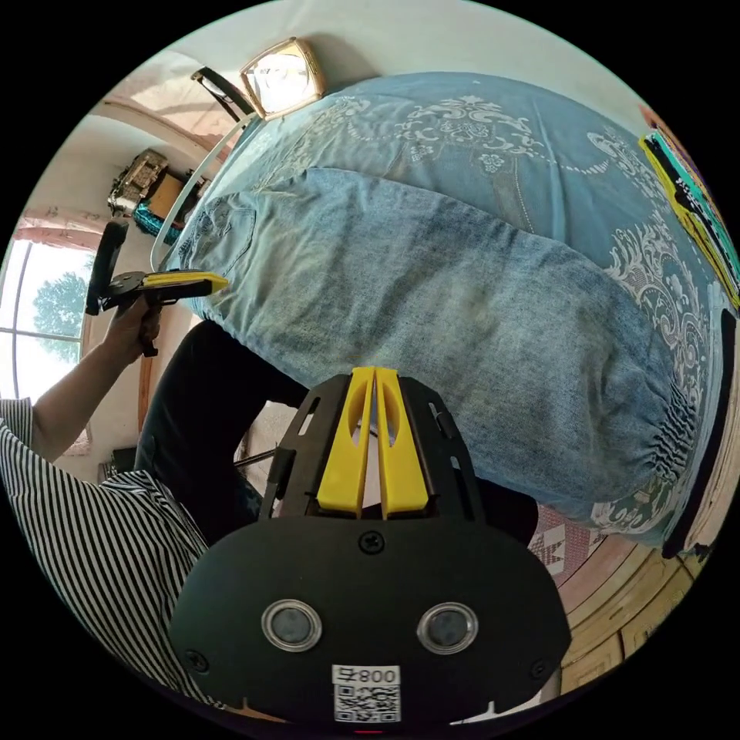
* **which farther the surface at (216, 301) vs the surface at (560, 441):** surface at (216, 301)
* **true distance the surface at (186, 396) to the surface at (438, 261) (centimetres):** 51.4
* **the surface at (439, 216) vs the surface at (238, 287) nearer:** surface at (439, 216)
* **the surface at (186, 396)/the surface at (438, 261) closer to camera:** surface at (438, 261)
* **real distance the surface at (560, 441) to the surface at (238, 287) (centimetres):** 57.7
